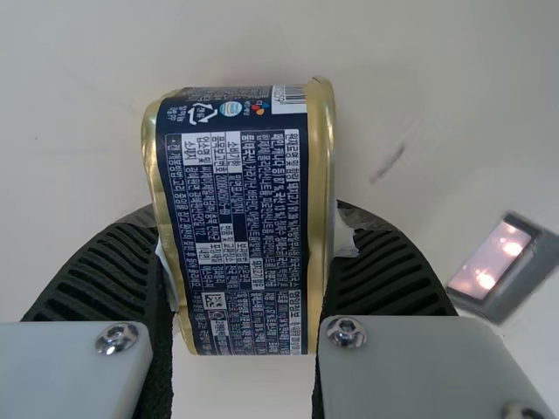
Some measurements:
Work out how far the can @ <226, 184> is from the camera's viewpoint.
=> The depth of the can @ <226, 184> is 8 cm.
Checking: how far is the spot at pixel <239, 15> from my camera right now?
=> Measured from the camera, the spot at pixel <239, 15> is 13 cm away.
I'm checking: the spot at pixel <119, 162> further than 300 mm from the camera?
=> No.
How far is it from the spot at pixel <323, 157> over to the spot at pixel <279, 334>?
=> The 3D distance between the spot at pixel <323, 157> and the spot at pixel <279, 334> comes to 6 cm.
